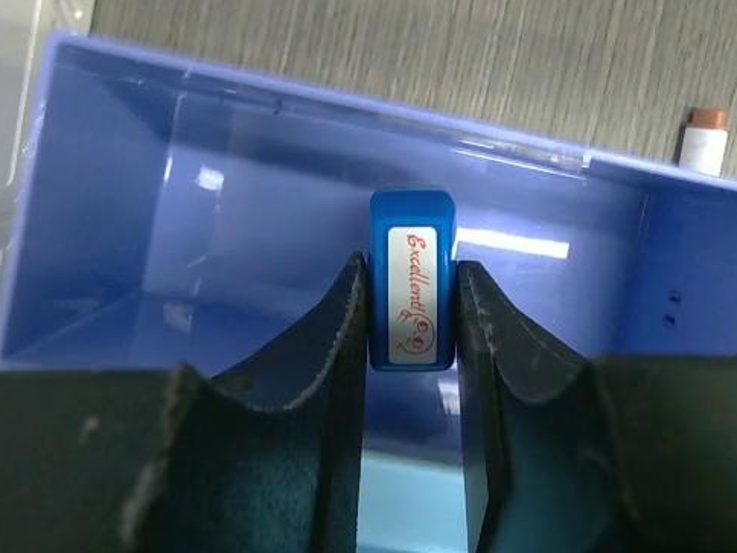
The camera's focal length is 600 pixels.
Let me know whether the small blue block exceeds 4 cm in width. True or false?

False

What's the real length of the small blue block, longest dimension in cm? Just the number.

4

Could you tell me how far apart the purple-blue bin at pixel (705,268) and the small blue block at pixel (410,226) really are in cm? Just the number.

9

